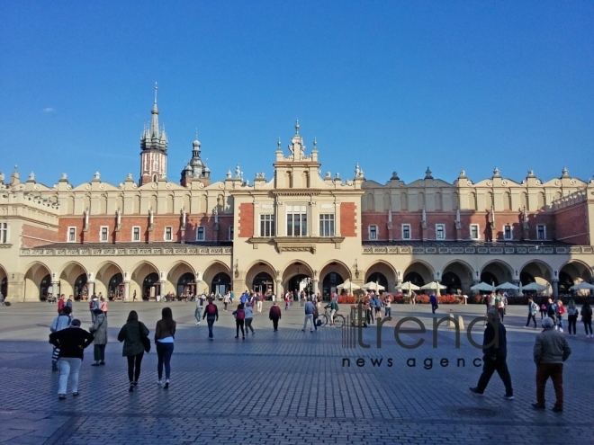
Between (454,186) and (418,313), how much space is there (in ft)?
88.2

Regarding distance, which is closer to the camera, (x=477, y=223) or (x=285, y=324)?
(x=285, y=324)

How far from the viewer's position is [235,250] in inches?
1918

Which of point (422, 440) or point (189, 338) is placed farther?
point (189, 338)

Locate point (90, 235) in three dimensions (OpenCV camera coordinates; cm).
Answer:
(-2248, 137, 5741)

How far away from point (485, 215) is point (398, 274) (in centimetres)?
1431

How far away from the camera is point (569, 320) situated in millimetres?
21938

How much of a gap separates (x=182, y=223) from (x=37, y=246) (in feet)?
47.4

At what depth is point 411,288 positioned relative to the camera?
4378 centimetres

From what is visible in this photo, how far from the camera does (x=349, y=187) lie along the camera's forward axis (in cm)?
4944

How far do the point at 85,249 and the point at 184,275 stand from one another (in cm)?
979

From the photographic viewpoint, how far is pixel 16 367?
1305 centimetres

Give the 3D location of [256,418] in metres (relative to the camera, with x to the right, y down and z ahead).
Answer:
(-0.64, 3.12, 8.38)

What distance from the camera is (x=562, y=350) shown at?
29.9 ft

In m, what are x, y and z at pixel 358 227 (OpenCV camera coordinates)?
(5.69, 0.50, 48.69)

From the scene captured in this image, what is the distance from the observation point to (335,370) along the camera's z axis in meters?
12.8

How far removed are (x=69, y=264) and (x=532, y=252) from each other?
42986 mm

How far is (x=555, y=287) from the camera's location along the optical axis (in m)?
46.3

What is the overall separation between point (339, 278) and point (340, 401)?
136ft

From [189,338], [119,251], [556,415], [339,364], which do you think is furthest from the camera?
[119,251]

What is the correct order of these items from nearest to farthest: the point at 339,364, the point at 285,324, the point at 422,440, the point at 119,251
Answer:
the point at 422,440, the point at 339,364, the point at 285,324, the point at 119,251

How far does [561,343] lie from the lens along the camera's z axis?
9.12 metres

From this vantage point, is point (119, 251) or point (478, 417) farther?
point (119, 251)
